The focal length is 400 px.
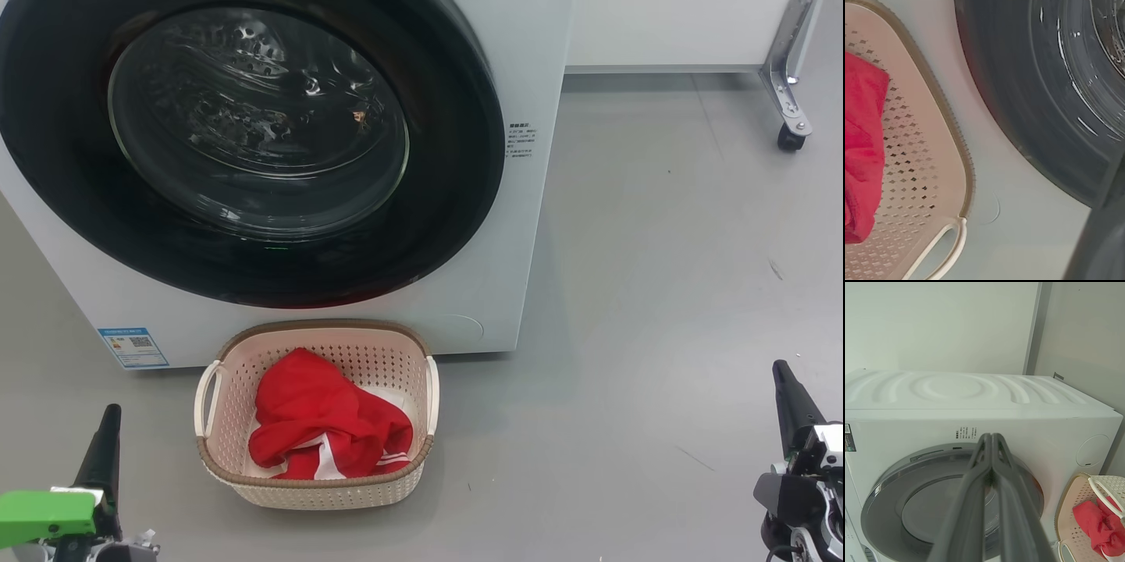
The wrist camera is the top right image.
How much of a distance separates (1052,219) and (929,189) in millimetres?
156

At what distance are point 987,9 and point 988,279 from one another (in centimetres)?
56.5

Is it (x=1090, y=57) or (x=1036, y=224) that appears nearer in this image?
(x=1090, y=57)

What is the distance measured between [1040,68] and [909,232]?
0.240 m

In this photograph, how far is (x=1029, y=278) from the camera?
3.029 feet

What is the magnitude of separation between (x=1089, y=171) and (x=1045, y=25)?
6.26 inches

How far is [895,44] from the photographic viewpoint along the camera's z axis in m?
0.456

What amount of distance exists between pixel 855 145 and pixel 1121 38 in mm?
274

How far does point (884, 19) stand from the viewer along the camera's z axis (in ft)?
1.434

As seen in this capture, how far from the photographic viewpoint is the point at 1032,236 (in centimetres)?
58.4

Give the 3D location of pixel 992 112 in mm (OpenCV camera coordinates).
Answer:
(8, -26, 434)

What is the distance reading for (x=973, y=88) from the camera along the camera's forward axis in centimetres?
46.7

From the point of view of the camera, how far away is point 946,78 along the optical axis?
47.6cm

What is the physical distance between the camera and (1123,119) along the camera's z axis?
0.415m

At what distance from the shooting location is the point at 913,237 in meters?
0.496

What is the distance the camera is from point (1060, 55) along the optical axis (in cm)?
38.6

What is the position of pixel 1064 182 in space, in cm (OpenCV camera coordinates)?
(8.3, 4.8, 43.6)

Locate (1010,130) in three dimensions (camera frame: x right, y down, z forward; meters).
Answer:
(0.026, -0.008, 0.433)

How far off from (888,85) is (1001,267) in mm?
479
